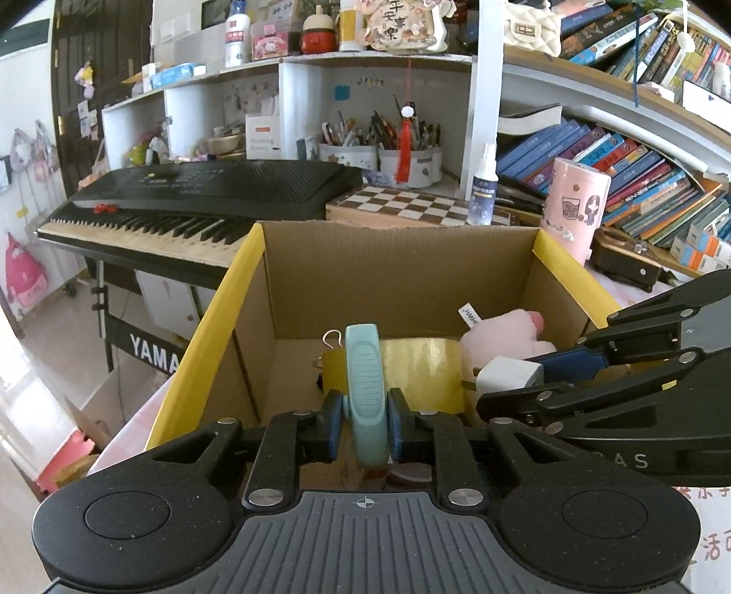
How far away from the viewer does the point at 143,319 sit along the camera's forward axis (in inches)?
52.68

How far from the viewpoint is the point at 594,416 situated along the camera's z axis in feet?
0.292

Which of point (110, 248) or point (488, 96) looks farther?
point (110, 248)

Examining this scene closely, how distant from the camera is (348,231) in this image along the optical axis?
9.84 inches

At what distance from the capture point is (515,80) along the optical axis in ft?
1.904

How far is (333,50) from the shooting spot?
1.668ft

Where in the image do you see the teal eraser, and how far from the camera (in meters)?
[362, 392], 0.132 meters

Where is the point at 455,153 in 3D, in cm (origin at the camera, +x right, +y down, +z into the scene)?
(20.7, -38.1, 72.6)

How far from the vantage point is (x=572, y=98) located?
1.655ft

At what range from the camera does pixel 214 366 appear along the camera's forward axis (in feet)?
0.477

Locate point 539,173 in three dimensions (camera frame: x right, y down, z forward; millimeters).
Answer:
(317, -261, 534)

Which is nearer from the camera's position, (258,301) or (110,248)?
(258,301)

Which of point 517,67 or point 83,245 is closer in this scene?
point 517,67

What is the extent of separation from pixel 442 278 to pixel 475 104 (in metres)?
0.358

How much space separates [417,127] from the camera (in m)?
0.667

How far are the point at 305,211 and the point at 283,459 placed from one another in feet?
1.507

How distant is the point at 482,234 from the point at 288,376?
0.638 feet

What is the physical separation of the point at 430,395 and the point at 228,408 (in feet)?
0.340
